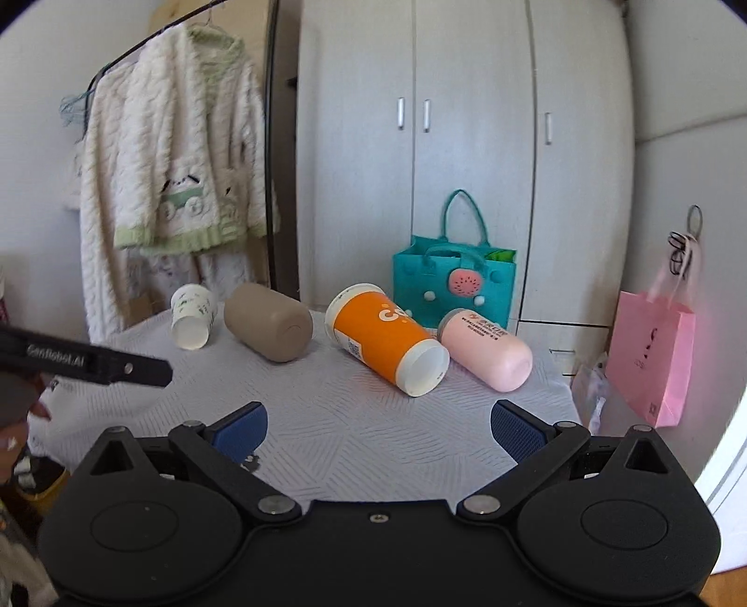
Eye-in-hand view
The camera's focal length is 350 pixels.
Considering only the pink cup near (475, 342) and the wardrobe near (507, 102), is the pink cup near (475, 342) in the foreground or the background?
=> the foreground
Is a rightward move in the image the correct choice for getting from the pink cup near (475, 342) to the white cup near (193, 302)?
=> no
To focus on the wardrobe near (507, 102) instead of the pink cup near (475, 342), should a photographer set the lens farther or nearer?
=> farther
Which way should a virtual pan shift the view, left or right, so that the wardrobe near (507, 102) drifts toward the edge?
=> left
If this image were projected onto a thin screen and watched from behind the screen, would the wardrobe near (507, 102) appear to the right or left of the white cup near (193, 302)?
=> left
